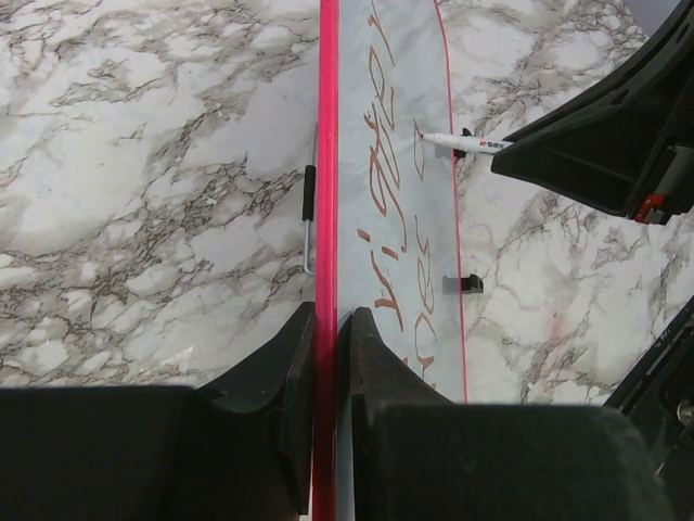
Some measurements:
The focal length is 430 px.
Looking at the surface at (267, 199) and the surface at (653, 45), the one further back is the surface at (267, 199).
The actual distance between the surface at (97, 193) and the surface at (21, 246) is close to three inches.
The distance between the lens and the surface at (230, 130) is sixteen inches.
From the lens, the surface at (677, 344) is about twenty inches away.
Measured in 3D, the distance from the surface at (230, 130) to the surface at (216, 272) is five inches.
